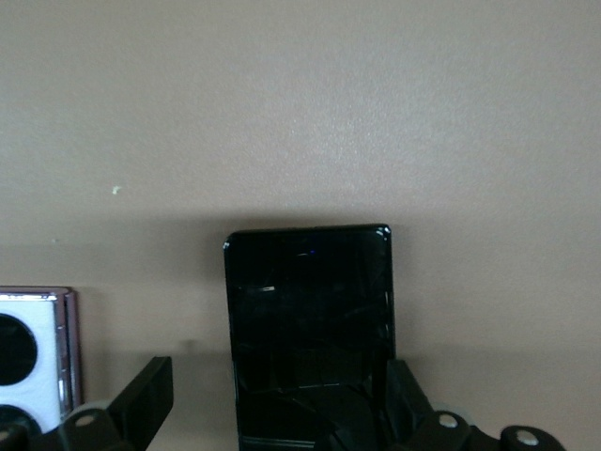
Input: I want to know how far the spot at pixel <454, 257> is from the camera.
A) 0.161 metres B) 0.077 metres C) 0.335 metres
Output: A
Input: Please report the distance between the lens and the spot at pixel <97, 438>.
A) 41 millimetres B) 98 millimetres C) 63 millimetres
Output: B
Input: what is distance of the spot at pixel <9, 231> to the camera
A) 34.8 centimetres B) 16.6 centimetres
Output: B
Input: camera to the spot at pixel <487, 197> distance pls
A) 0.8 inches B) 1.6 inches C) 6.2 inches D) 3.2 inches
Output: C
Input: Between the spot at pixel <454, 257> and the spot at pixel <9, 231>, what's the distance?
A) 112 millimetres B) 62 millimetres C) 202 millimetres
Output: C
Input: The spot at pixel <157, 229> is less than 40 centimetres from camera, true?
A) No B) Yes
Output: B
